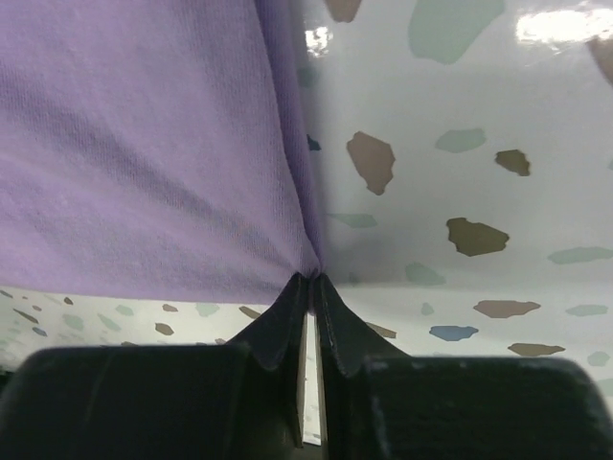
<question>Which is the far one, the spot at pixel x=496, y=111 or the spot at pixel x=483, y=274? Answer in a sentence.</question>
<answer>I think the spot at pixel x=483, y=274.</answer>
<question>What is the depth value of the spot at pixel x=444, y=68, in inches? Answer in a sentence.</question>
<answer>I'd estimate 3.3 inches.</answer>
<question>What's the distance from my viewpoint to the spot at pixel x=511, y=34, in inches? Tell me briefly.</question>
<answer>3.0 inches from the camera.</answer>
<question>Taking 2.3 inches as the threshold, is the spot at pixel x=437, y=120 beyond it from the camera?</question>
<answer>yes</answer>
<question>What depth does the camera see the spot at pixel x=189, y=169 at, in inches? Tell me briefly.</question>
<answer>4.8 inches from the camera.</answer>
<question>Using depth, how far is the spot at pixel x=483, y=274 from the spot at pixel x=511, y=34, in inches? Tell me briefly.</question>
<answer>Looks like 3.0 inches.</answer>
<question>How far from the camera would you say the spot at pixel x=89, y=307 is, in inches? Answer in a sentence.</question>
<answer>The depth is 9.0 inches.</answer>
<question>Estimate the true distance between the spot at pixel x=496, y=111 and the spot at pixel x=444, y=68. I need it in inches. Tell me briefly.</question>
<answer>Just about 0.6 inches.</answer>
